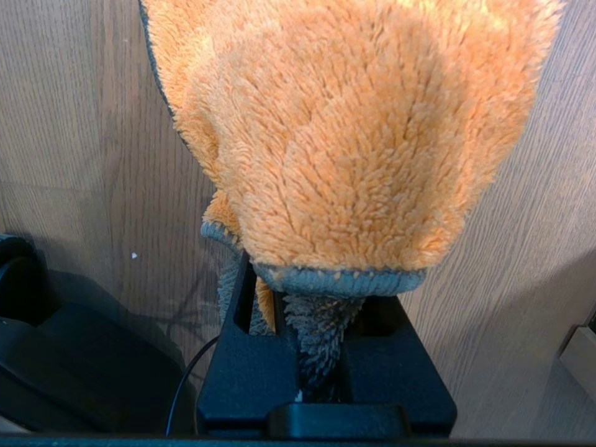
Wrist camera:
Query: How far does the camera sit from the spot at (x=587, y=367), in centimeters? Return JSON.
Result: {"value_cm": 51.3}
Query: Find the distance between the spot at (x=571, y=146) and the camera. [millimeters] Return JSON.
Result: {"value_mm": 438}
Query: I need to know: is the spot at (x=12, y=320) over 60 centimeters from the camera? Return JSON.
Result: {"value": false}
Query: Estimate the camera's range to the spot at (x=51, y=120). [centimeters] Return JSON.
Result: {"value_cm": 41.9}
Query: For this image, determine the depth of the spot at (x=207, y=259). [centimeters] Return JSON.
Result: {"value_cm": 49.4}
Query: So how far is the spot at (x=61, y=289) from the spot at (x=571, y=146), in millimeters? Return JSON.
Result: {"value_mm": 635}
